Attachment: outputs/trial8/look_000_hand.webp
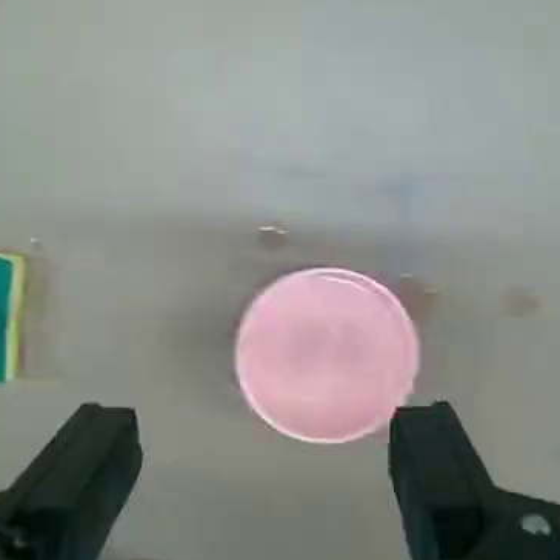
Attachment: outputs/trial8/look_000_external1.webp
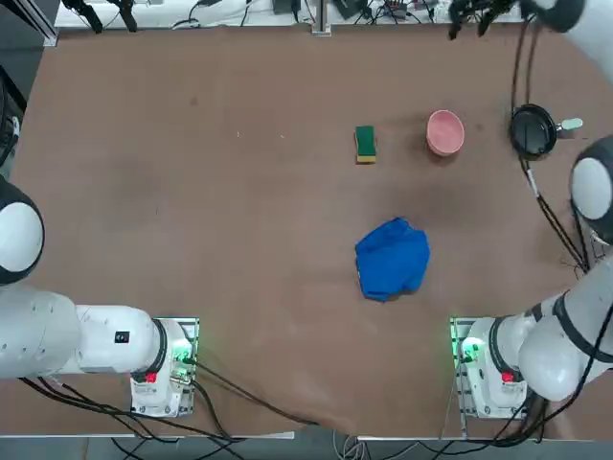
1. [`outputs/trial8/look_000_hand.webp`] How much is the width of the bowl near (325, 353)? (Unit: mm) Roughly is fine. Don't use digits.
One hundred thirty-nine millimetres.
